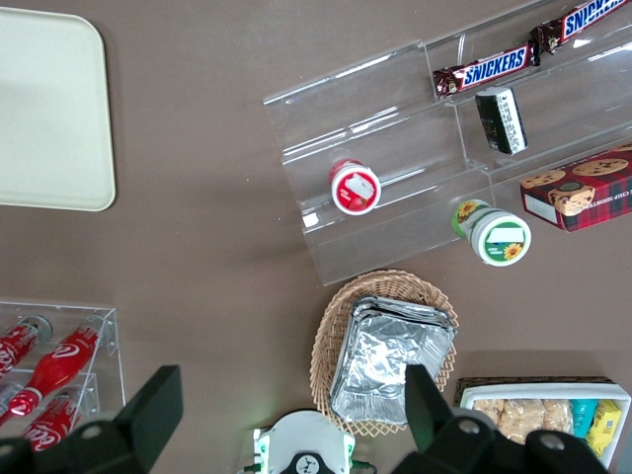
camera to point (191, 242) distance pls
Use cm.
Maybe 59.7 centimeters.
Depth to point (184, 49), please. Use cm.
It's 51.0 centimeters away.
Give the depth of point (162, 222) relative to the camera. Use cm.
Roughly 58.5 centimeters.
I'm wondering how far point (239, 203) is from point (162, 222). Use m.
Estimated: 0.119 meters.
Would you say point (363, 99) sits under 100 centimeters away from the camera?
yes
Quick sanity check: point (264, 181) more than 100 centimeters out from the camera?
no
